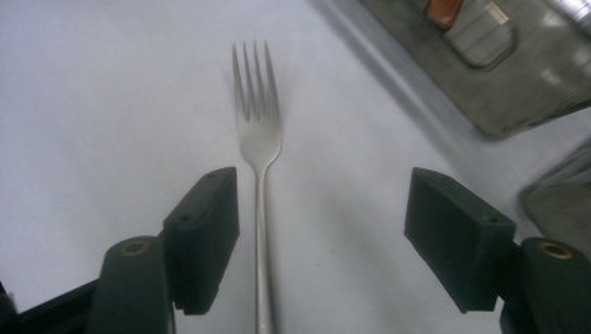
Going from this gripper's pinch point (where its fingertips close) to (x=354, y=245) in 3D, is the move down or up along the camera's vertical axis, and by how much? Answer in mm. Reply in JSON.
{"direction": "down", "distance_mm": 34}

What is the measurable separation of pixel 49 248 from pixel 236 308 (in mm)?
109

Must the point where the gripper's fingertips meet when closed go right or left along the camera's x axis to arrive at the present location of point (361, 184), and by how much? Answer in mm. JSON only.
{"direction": "right", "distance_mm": 27}

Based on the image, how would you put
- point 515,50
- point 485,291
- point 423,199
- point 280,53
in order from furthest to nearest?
point 280,53
point 515,50
point 423,199
point 485,291

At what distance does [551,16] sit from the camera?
93 mm

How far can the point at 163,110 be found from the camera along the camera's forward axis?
6.86 inches

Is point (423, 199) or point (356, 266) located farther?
point (356, 266)

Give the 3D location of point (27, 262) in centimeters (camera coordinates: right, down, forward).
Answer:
(-14.6, 5.2, 16.4)

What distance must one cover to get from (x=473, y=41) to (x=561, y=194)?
0.253ft

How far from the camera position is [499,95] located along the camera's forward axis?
0.430 feet

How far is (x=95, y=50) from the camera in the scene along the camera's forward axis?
0.597 feet

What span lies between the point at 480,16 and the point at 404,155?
7.2 cm

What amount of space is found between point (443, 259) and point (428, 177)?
2.4 centimetres

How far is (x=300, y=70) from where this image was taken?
174 mm

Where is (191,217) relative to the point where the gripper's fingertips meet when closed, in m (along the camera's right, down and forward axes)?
(-0.033, 0.005, -0.042)

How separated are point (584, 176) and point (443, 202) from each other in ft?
0.308

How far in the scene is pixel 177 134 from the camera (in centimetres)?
17.2

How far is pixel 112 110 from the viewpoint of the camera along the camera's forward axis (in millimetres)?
176

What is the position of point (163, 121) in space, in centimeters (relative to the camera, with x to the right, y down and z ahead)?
(-7.5, -2.6, 17.3)

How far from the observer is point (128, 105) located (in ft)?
0.577

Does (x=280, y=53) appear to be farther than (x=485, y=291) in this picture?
Yes

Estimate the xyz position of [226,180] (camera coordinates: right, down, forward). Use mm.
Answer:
(-21, 4, 91)

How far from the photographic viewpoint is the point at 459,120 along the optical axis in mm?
165

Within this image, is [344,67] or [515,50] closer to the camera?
[515,50]

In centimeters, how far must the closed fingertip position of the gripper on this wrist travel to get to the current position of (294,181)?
5.3

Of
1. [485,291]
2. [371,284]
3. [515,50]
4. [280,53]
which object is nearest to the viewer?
[485,291]

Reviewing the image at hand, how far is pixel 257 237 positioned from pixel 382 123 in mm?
92
